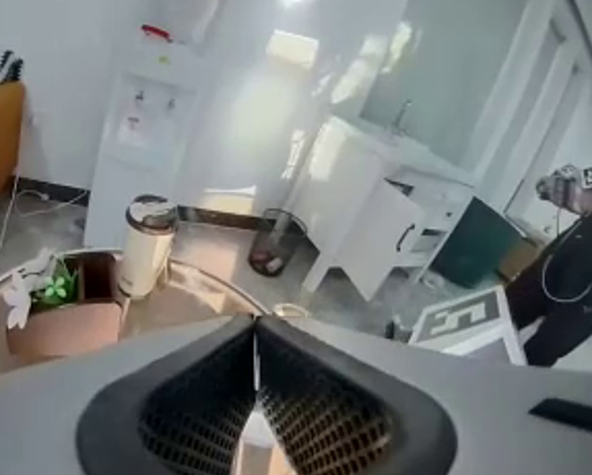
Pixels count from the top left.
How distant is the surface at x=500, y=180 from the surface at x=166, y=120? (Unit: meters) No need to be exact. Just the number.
3.47
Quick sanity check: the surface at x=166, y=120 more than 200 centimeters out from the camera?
No.
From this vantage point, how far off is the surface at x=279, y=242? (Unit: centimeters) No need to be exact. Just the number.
158
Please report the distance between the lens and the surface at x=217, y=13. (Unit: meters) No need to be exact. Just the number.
1.01
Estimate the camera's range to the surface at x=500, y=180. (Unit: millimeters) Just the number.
3123
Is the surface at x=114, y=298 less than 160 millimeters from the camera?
No.
